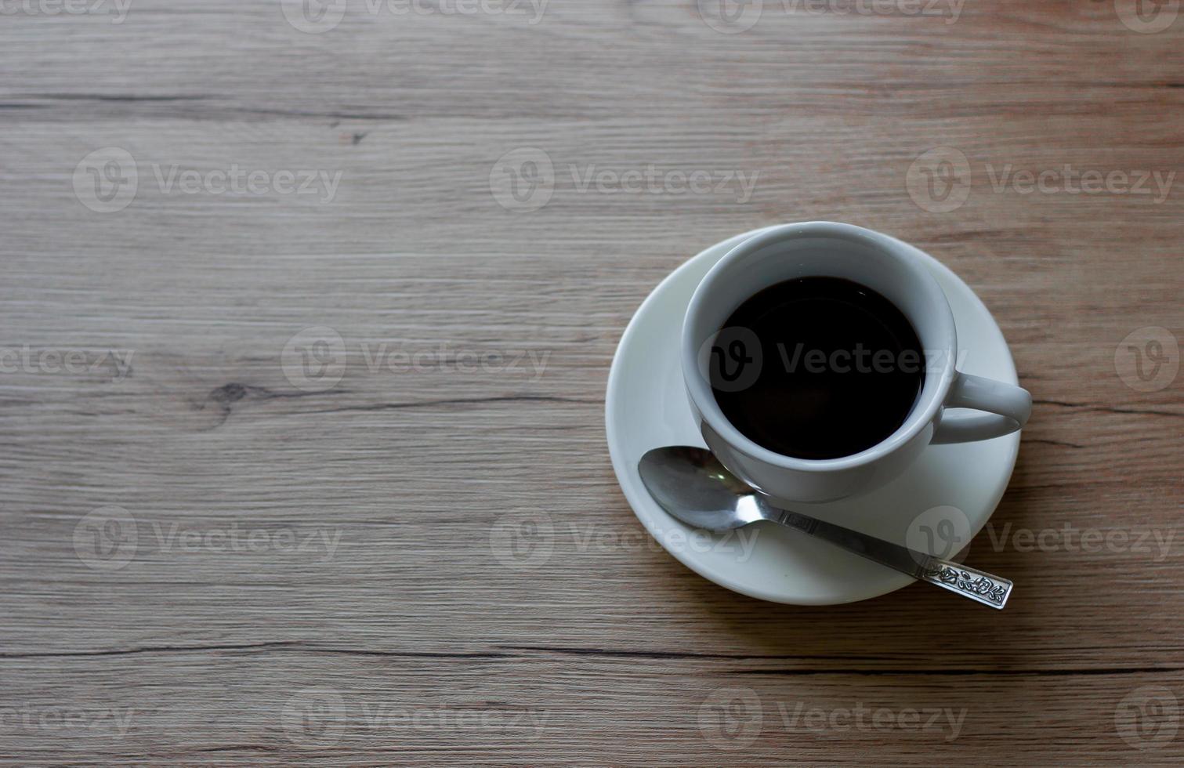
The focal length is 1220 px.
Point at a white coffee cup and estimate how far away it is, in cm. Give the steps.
Location: (896, 288)
Edge pixels: (694, 295), (1016, 429)
Span in pixels = sqrt((1016 - 694)**2 + (429 - 295)**2) = 349 px
True span ~ 11.3 cm
Depth = focal length * true span / span in pixels = 1220 * 11.3 / 349 = 39.5 cm
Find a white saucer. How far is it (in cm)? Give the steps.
Location: (776, 545)
Edge pixels: (605, 422), (996, 499)
Span in pixels = sqrt((996 - 605)**2 + (499 - 422)**2) = 399 px
True span ~ 13.7 cm
Depth = focal length * true span / span in pixels = 1220 * 13.7 / 399 = 41.9 cm
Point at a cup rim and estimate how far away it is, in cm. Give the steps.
Location: (796, 233)
Edge pixels: (685, 375), (952, 316)
Span in pixels = sqrt((952 - 685)**2 + (375 - 316)**2) = 273 px
True span ~ 8.7 cm
Depth = focal length * true span / span in pixels = 1220 * 8.7 / 273 = 38.9 cm
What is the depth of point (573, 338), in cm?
48.0
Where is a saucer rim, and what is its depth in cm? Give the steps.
Location: (722, 577)
Edge pixels: (605, 424), (1017, 456)
Span in pixels = sqrt((1017 - 605)**2 + (456 - 424)**2) = 413 px
True span ~ 14.0 cm
Depth = focal length * true span / span in pixels = 1220 * 14.0 / 413 = 41.4 cm
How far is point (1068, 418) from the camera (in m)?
0.46
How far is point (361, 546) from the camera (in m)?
0.46
